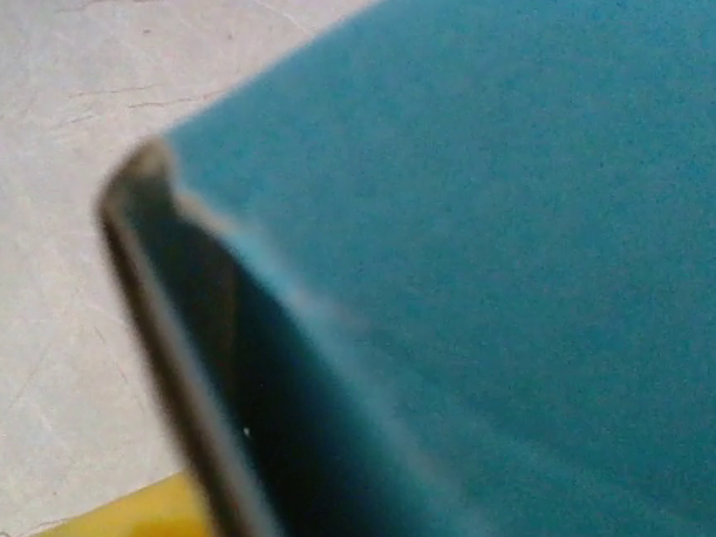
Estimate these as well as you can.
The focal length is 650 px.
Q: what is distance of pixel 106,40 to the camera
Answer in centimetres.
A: 15.8 cm
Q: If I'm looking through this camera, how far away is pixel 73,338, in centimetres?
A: 13.8 cm
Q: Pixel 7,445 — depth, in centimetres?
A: 13.0 cm
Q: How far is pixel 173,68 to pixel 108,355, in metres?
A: 0.073 m
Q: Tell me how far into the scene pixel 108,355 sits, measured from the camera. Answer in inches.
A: 5.5 in
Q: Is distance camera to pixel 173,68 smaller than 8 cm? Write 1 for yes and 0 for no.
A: 0
